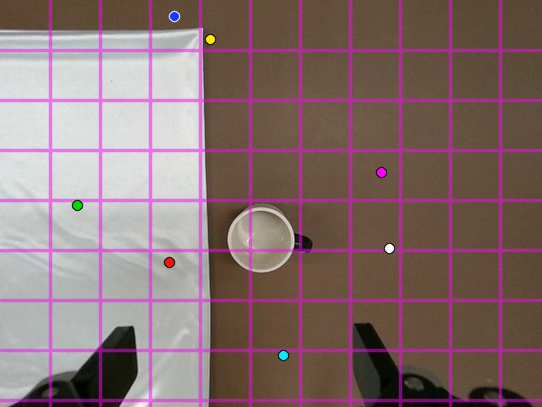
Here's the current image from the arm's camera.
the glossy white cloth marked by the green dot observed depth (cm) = 60.6
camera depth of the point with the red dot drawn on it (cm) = 61.7
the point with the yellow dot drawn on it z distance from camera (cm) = 57.4
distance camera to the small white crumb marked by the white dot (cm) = 61.5
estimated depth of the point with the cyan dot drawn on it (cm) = 63.9
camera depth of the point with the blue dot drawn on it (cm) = 57.0
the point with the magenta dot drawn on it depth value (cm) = 59.9
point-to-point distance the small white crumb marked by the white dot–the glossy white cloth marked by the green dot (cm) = 52.1
